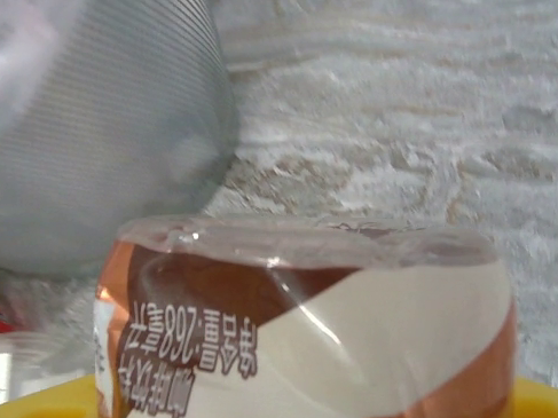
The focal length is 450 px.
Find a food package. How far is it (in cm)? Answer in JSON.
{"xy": [280, 351], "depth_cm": 5.3}
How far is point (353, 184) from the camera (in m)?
0.282
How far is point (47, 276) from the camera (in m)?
0.283
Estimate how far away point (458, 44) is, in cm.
32.8
